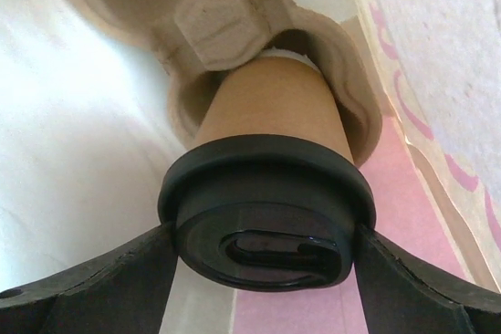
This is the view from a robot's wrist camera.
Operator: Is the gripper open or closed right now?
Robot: Partly closed, around a lid
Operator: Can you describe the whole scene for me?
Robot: Two dark gripper fingers reach in from the bottom of the view and meet the sides of a black lid on a brown paper cup. The cup is tucked into a brown pulp carrier. Around it are a white surface on the left, and a pink area and a pale item with pink markings on the right.
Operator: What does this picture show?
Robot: A brown paper cup with a black lid sits in a moulded pulp carrier, with dark gripper fingers on either side of the lid.
Operator: Camera view: the pulp cup carrier located at column 217, row 19 left or right of the gripper? Tell me briefly.
Robot: Looks like left.
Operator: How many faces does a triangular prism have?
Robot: A triangular prism has five faces.
